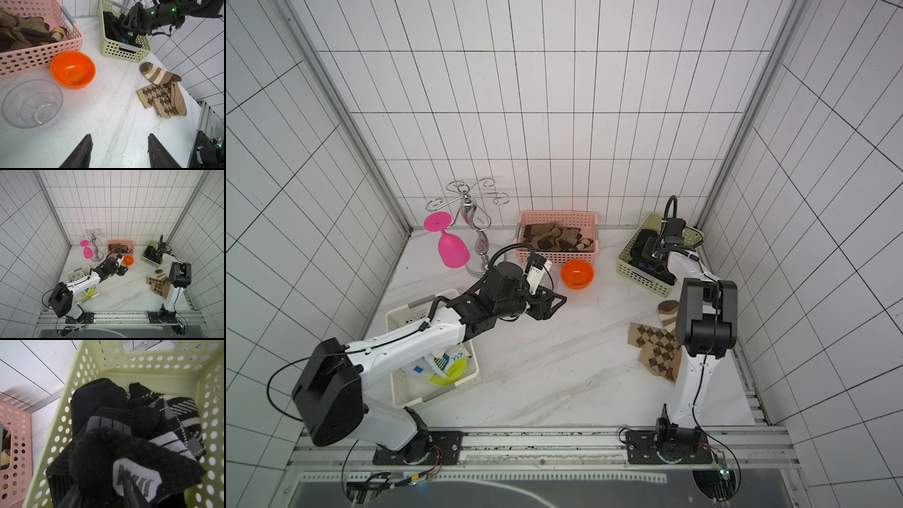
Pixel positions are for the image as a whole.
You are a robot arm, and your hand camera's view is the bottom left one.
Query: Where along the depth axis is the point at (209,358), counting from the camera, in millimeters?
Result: 149 millimeters
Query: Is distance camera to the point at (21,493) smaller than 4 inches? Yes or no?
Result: No
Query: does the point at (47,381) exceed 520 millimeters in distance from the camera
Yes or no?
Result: No
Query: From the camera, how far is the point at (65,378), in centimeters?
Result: 23.8 centimeters
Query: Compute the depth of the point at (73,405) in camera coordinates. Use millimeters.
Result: 137 millimeters
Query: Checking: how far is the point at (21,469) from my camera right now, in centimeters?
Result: 18.4 centimeters
